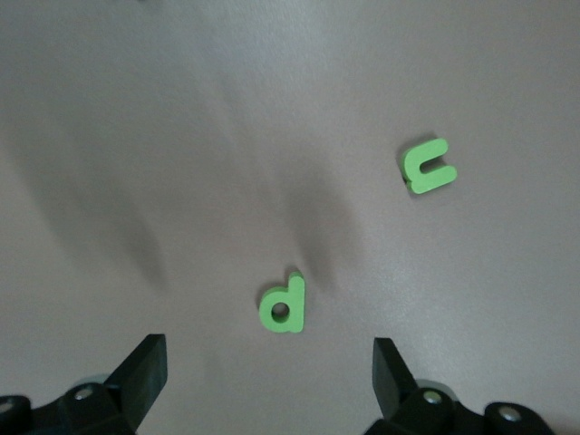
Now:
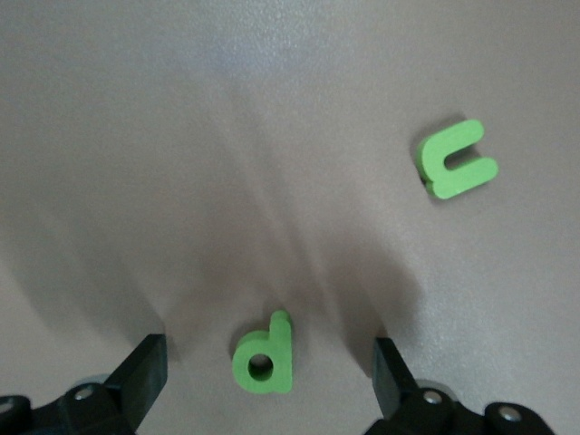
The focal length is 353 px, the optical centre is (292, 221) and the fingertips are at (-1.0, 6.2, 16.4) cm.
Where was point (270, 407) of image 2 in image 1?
[285, 344]
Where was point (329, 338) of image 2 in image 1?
[332, 293]
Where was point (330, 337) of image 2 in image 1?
[333, 292]
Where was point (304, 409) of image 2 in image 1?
[310, 346]
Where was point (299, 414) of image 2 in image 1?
[307, 349]
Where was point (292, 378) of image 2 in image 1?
[303, 321]
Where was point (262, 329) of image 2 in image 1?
[282, 285]
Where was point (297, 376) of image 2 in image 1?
[307, 320]
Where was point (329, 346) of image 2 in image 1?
[332, 299]
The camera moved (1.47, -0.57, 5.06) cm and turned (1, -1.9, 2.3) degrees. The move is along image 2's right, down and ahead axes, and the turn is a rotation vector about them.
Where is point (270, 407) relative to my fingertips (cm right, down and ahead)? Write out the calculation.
Match in image 1: (285, 344)
Lens distortion: small
With the camera's turn undone = (285, 344) rotated by (-1, 1.9, -2.3) degrees = (302, 351)
Parallax in y = 351 − 407 = -56 px
Pixels from centre = 351 − 221 = 130 px
Depth = (focal length × move down − pixels from centre × move ahead) ÷ parallax = (353 × (-0.57) − 130 × 5.06) ÷ (-56) = (-201.21 − 657.8) ÷ (-56) = -859.01 ÷ (-56) = 15.3 cm
Right of the camera = (x − centre x) × depth ÷ focal length = (270 − 292) × 15.3 ÷ 353 = -1.0 cm
Down from the camera = (y − centre y) × depth ÷ focal length = (407 − 221) × 15.3 ÷ 353 = 8.1 cm
Offset = (right, down, depth) − fingertips = (-1.0, 8.1, 15.3) − (-1.0, 6.2, 16.4) = (0.0, 1.9, -1.1) cm
Between the fingers? no
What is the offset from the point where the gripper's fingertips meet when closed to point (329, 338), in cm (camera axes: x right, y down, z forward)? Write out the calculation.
Match in image 1: (332, 293)
Lens distortion: small
With the camera's turn undone = (332, 293) rotated by (-1, 1.9, -2.3) degrees = (347, 298)
Parallax in y = 298 − 338 = -40 px
Pixels from centre = 298 − 221 = 77 px
Depth = (focal length × move down − pixels from centre × move ahead) ÷ parallax = (353 × (-0.57) − 77 × 5.06) ÷ (-40) = (-201.21 − 389.62) ÷ (-40) = -590.83 ÷ (-40) = 14.8 cm
Right of the camera = (x − centre x) × depth ÷ focal length = (329 − 292) × 14.8 ÷ 353 = 1.6 cm
Down from the camera = (y − centre y) × depth ÷ focal length = (338 − 221) × 14.8 ÷ 353 = 4.9 cm
Offset = (right, down, depth) − fingertips = (1.6, 4.9, 14.8) − (-1.0, 6.2, 16.4) = (2.6, -1.3, -1.6) cm
Between the fingers? maybe
